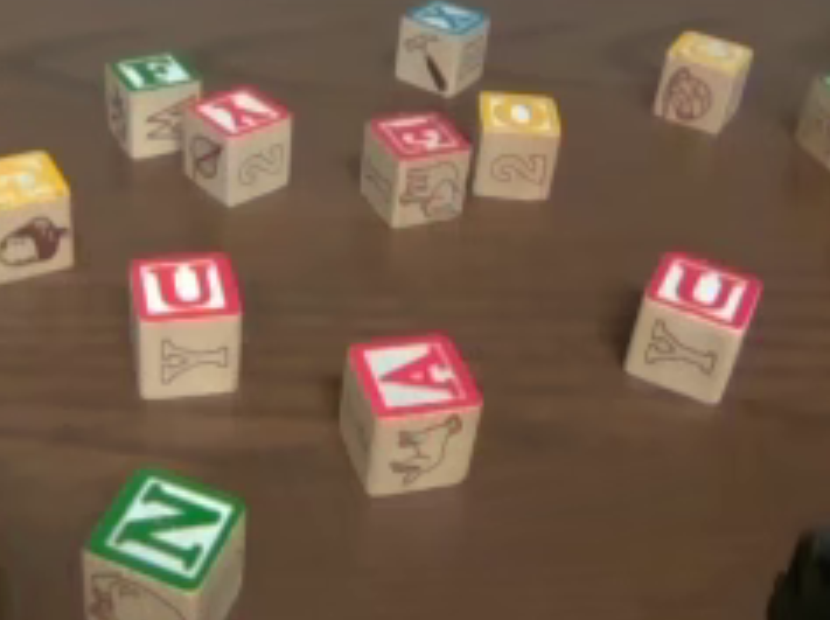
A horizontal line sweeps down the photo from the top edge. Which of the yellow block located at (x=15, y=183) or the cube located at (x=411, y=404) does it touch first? the yellow block
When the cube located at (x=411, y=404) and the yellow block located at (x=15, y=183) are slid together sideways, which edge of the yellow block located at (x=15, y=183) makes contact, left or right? right
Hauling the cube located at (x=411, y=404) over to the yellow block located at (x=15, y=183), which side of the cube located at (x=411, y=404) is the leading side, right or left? left
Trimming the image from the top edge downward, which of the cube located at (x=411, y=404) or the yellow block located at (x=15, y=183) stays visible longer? the cube
